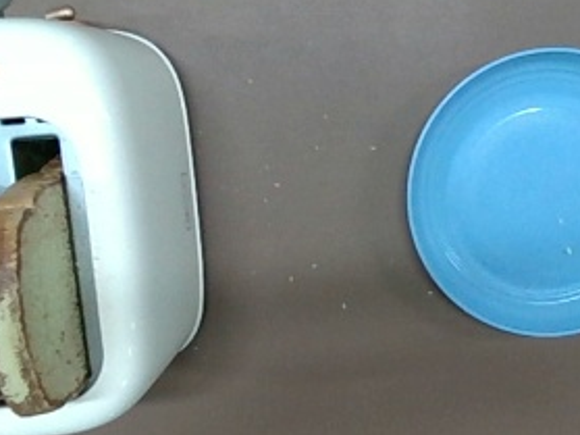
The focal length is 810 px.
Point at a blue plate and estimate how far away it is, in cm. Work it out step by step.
Location: (551, 186)
Edge pixels: (551, 48), (551, 334)
Size in the image = 334 − 48 = 286 px
True size ≈ 19.7 cm
Distance = focal length × true size / size in the image = 810 × 19.7 / 286 = 55.8 cm
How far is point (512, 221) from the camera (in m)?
0.567
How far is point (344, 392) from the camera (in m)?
0.591
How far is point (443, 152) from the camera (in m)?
0.556
